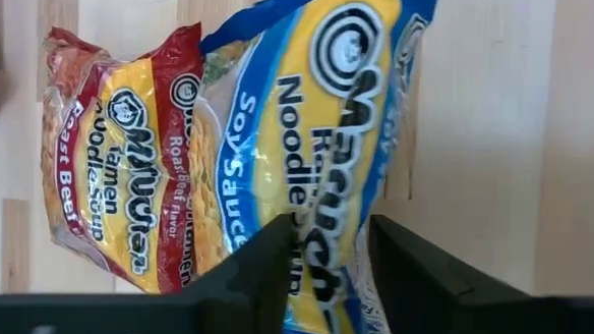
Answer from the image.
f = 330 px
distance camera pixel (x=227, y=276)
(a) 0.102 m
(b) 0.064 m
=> (b) 0.064 m
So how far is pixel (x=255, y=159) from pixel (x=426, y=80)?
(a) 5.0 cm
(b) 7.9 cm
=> (b) 7.9 cm
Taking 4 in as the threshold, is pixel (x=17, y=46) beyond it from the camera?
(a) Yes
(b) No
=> (a) Yes
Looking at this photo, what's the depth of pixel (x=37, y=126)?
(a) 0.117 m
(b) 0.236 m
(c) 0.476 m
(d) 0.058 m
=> (b) 0.236 m
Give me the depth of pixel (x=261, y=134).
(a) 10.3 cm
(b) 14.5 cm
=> (a) 10.3 cm
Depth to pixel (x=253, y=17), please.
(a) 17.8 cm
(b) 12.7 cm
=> (b) 12.7 cm
